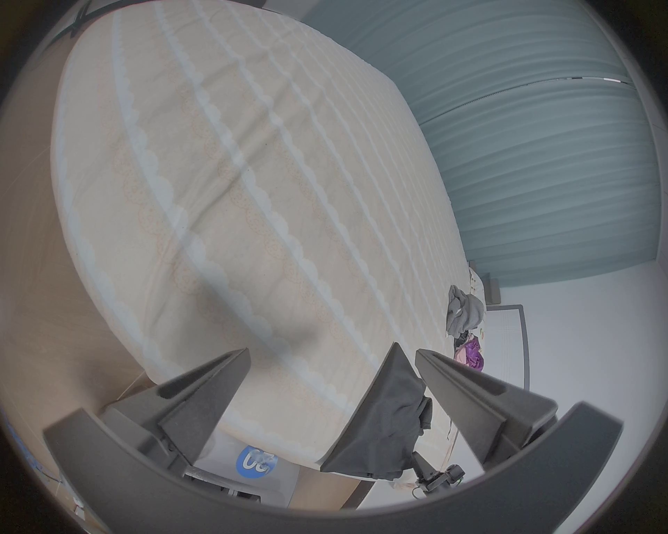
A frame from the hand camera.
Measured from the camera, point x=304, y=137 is 8 inches away.
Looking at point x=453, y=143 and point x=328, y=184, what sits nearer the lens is point x=328, y=184.
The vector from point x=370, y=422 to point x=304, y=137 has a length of 16 inches.
